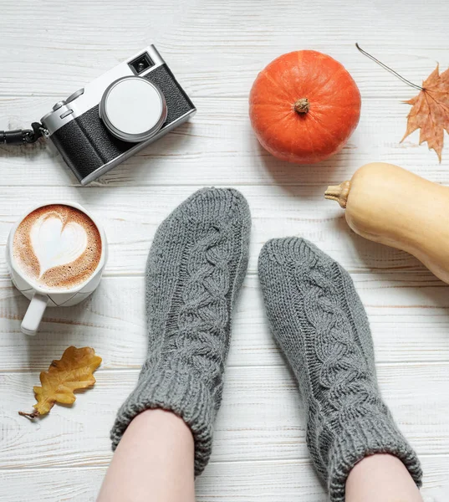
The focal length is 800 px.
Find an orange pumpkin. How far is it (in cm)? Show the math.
Pixel: (304, 106)
Opposite edges: (278, 157), (329, 56)
Span in the image = √((329 − 278)² + (157 − 56)²) = 113 px
Actual span ≈ 10.5 cm
Depth = focal length × actual span / span in the image = 800 × 10.5 / 113 = 74.3 cm
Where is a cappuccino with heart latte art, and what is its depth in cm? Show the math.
Pixel: (57, 247)
Opposite edges: (13, 238), (100, 255)
Span in the image = √((100 − 13)² + (255 − 238)²) = 89 px
Actual span ≈ 7.8 cm
Depth = focal length × actual span / span in the image = 800 × 7.8 / 89 = 70.1 cm
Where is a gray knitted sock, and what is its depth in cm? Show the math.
Pixel: (191, 311)
Opposite edges: (196, 474), (214, 188)
Span in the image = √((214 − 196)² + (474 − 188)²) = 287 px
Actual span ≈ 27.2 cm
Depth = focal length × actual span / span in the image = 800 × 27.2 / 287 = 75.8 cm
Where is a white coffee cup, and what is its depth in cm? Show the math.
Pixel: (46, 292)
Opposite edges: (21, 329), (91, 215)
Span in the image = √((91 − 21)² + (329 − 215)²) = 134 px
Actual span ≈ 11.6 cm
Depth = focal length × actual span / span in the image = 800 × 11.6 / 134 = 69.3 cm
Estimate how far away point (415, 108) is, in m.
0.80
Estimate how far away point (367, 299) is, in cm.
79.2
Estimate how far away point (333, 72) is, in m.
0.74
